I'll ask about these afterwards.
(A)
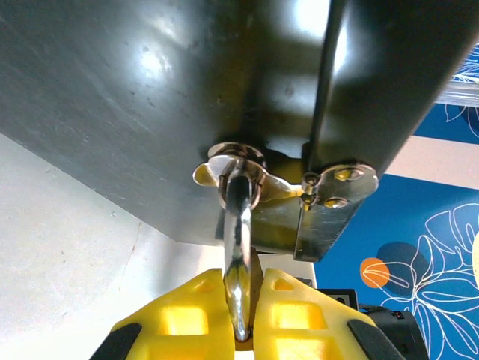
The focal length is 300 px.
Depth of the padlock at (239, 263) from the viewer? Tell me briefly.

65mm, roughly.

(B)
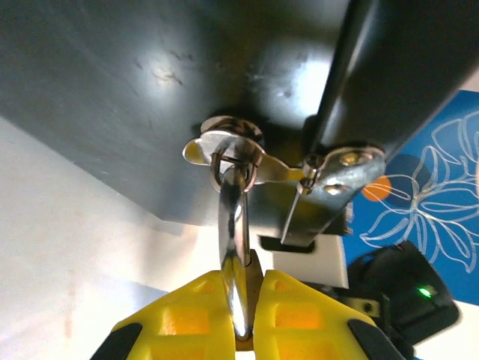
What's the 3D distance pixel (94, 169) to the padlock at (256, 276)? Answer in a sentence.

That's roughly 72mm.

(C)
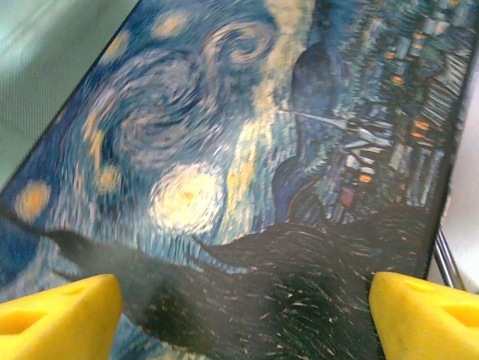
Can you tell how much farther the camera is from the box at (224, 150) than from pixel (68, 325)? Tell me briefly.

Close to 57mm.

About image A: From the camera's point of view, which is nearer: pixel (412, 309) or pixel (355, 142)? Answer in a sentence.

Pixel (355, 142) is closest.

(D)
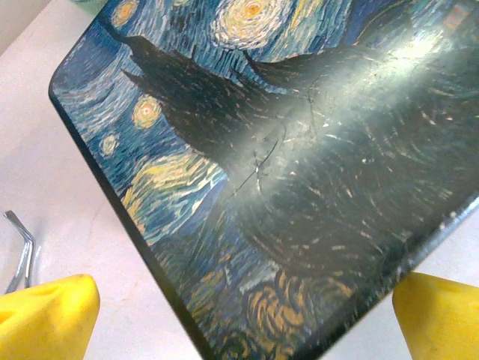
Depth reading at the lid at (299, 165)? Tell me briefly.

Around 84mm.

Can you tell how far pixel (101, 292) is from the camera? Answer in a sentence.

The depth is 213mm.

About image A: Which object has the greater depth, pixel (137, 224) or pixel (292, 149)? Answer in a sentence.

I think pixel (137, 224).

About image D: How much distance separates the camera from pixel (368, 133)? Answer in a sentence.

I'd estimate 77mm.

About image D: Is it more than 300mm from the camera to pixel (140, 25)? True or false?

false

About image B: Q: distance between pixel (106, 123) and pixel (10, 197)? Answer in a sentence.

The distance is about 40mm.

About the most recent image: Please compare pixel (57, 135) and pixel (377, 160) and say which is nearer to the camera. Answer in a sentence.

It's pixel (377, 160).

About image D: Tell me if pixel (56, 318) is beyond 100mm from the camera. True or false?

false

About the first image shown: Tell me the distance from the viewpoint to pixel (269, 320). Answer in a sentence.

Pixel (269, 320) sits about 65mm away.

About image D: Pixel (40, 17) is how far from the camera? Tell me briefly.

Roughly 386mm from the viewpoint.

